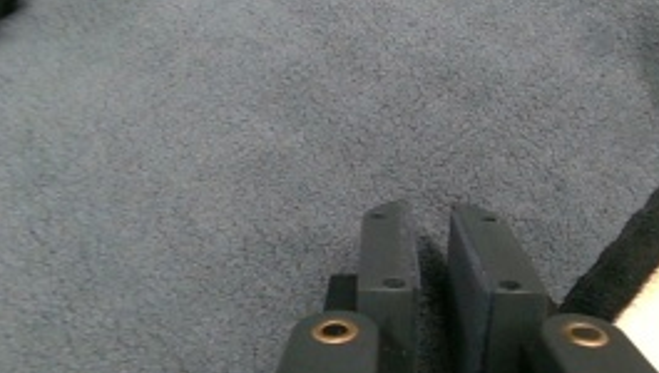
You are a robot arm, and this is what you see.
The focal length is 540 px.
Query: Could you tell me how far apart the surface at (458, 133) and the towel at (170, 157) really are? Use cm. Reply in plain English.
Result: Straight-line distance, the surface at (458, 133) to the towel at (170, 157): 6.2 cm.
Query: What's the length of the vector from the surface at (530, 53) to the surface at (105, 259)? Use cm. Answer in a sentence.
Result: The straight-line distance between the surface at (530, 53) and the surface at (105, 259) is 10.6 cm.
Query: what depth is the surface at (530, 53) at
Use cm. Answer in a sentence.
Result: The surface at (530, 53) lies at roughly 13.2 cm from the camera.
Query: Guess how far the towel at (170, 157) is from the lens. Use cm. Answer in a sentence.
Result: Judging by eye, the towel at (170, 157) is 12.0 cm from the camera.
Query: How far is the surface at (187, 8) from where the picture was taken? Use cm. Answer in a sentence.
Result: The distance between the lens and the surface at (187, 8) is 15.7 cm.
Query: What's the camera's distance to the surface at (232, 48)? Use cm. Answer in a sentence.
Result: The range from the camera to the surface at (232, 48) is 14.4 cm.
